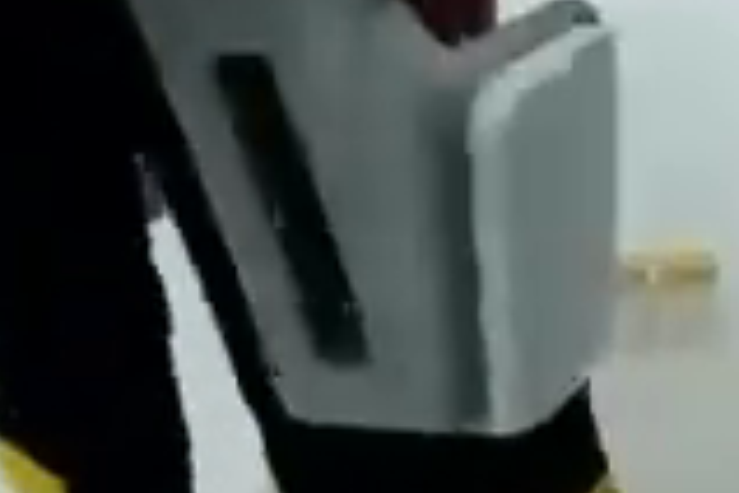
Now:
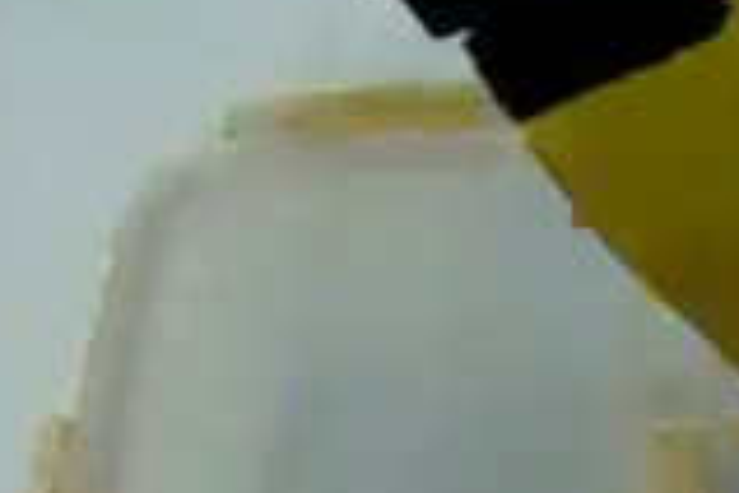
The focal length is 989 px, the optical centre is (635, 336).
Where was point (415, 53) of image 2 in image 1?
hidden
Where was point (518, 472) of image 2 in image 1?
out of view
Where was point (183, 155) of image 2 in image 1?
hidden
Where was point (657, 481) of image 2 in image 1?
out of view
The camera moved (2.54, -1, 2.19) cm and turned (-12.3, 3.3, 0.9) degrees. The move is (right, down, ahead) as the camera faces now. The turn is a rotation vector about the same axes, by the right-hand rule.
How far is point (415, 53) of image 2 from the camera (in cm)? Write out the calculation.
Same point in image 1: hidden, so can't triangulate
Estimated depth ≈ 27.0 cm
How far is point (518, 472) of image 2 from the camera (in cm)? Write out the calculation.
Same point in image 1: out of view, so can't triangulate
Estimated depth ≈ 21.5 cm
